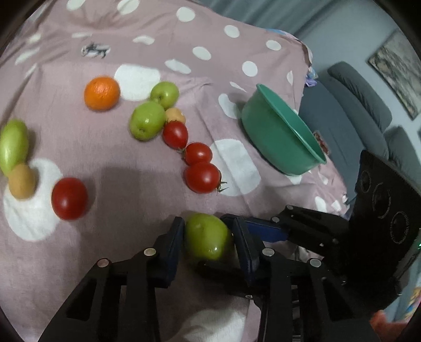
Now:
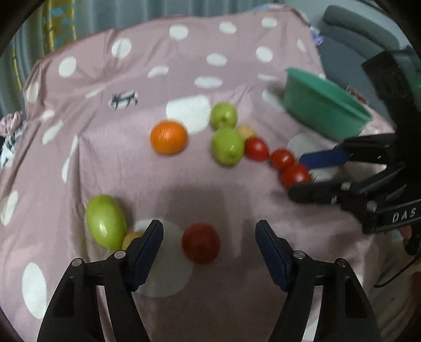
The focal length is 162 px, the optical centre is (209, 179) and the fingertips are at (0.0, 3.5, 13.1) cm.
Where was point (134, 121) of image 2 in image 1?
[85, 69]
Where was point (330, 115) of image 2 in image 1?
[278, 139]
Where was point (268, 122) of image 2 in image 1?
[205, 117]
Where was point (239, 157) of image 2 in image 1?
[152, 134]
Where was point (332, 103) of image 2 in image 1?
[285, 130]
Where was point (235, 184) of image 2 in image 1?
[134, 158]
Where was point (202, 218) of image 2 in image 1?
[86, 178]
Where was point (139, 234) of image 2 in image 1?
[29, 170]
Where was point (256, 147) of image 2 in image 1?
[175, 132]
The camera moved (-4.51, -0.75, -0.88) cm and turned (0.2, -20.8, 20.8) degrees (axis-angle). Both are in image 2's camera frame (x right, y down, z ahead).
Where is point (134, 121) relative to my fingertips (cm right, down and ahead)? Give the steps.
Same point in image 1: (85, 69)
Lens distortion: too large to triangulate
Depth ≈ 19.2 cm
Right of the camera ≈ -10.0 cm
Down from the camera ≈ -7.7 cm
Offset = (right, down, depth) - fingertips = (-10.0, -7.7, 19.2) - (0.0, 3.5, 13.1) = (-10.0, -11.2, 6.1) cm
Is that point where the fingertips would close? no
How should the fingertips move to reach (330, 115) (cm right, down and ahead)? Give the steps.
Same point in image 1: (278, 139)
Lens distortion: too large to triangulate
Depth ≈ 19.6 cm
Right of the camera ≈ 19.9 cm
Down from the camera ≈ -10.5 cm
Offset = (right, down, depth) - fingertips = (19.9, -10.5, 19.6) - (0.0, 3.5, 13.1) = (19.9, -14.0, 6.5) cm
Is that point where the fingertips would close? no
